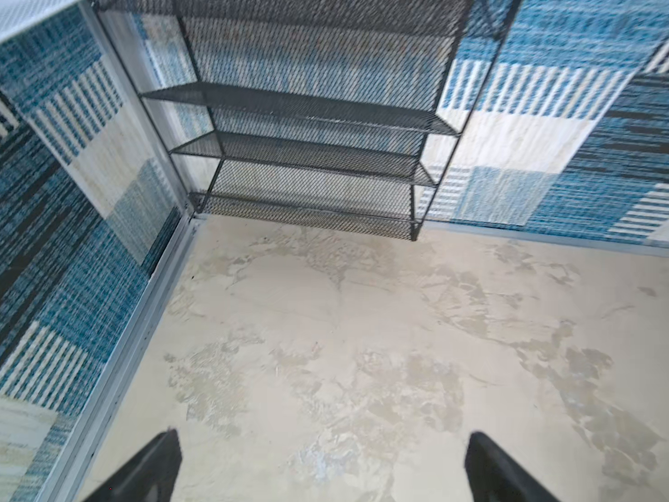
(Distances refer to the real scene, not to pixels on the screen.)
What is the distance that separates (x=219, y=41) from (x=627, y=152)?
58.6cm

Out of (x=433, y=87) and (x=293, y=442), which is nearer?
(x=293, y=442)

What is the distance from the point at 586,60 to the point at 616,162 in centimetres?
17.5

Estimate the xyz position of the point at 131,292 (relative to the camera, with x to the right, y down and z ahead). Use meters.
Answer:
(-0.332, 0.064, 0.487)

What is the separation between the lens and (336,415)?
38.1 centimetres

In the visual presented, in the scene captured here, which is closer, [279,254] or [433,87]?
[433,87]

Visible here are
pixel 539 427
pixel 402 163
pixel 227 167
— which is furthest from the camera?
pixel 227 167

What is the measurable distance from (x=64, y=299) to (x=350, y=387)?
1.220 ft

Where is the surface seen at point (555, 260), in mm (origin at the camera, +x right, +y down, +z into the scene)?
(367, 14, 523)

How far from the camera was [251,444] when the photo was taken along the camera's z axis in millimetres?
360

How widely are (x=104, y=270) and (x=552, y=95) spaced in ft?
2.12

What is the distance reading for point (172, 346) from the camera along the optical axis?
1.370 feet

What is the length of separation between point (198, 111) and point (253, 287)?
0.27 m

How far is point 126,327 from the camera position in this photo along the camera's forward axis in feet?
1.56

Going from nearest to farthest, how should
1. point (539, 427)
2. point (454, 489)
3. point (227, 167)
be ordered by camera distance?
point (454, 489), point (539, 427), point (227, 167)

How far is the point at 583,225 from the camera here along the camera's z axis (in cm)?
56.1

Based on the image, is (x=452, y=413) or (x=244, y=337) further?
(x=244, y=337)

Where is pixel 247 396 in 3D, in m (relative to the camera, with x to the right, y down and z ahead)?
(-0.111, 0.172, 0.388)

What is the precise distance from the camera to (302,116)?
0.38 meters

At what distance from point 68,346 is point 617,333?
749 millimetres

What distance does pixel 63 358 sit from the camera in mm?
375

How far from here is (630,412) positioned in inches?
15.72

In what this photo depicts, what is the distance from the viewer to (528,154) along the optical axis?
0.47 metres
